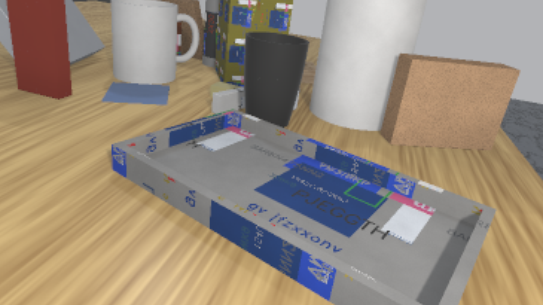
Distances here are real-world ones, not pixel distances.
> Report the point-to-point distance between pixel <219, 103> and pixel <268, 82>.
3 inches
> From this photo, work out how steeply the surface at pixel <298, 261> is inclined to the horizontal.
90 deg
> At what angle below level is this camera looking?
25 deg
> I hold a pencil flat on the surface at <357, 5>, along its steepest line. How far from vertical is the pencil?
0 deg
